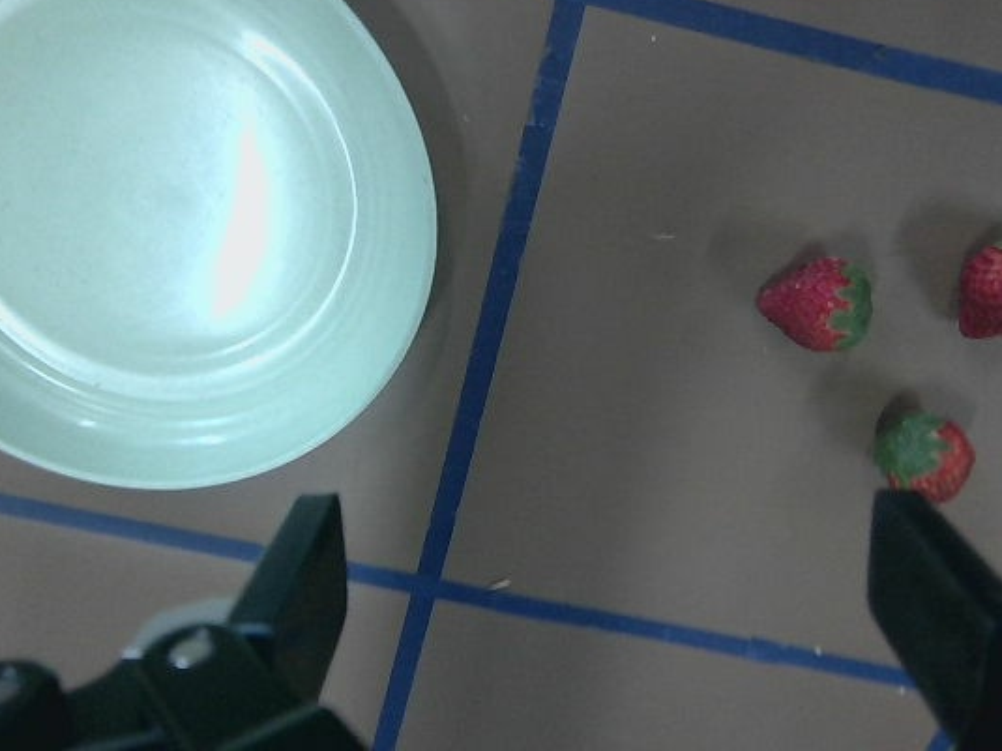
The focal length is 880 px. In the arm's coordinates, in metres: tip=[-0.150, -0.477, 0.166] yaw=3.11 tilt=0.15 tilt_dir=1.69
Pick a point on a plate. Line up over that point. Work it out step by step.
Plate: pixel (182, 193)
Going straight down, the gripper lands at: (572, 253)
Error right in the image ≈ -0.129 m
Error up in the image ≈ 0.027 m
Image right, in the arm's axes = (cos(yaw), sin(yaw)) = (cos(3.11), sin(3.11)) = (-1.000, 0.032)
Image up, in the arm's axes = (-sin(yaw), cos(yaw)) = (-0.032, -1.000)
Move = error right · image right + error up · image up = -0.129 · (-1.000, 0.032) + 0.027 · (-0.032, -1.000) = (0.128, -0.031) m
Target = tip + move = (-0.150, -0.477) + (0.128, -0.031) = (-0.022, -0.508) m
Distance to move = √(0.128² + (-0.031)²) = 0.132 m
Lined up before the move (within 0.02 m)? 0.132 ≥ 0.02, so no
